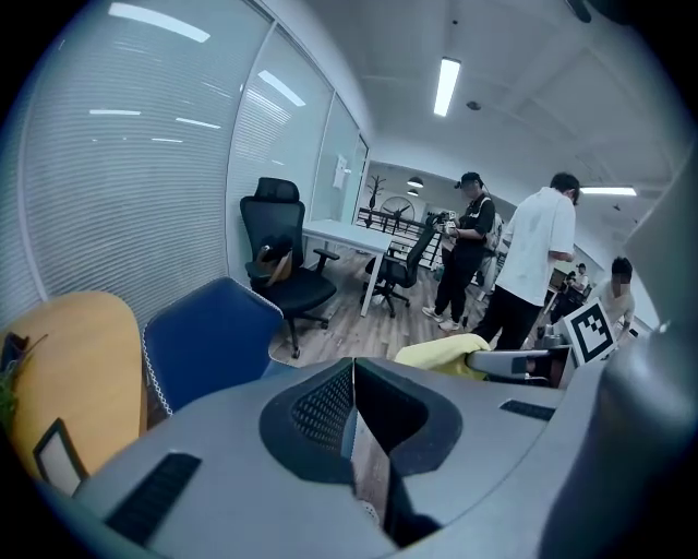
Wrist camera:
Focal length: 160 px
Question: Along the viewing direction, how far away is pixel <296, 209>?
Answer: 123.1 cm

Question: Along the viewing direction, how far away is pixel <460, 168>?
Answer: 272.4 cm

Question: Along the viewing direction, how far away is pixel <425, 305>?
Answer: 216.4 cm

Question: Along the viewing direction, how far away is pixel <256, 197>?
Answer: 96.0 cm

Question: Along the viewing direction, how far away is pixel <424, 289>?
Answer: 261.9 cm

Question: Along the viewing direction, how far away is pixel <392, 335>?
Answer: 149.6 cm

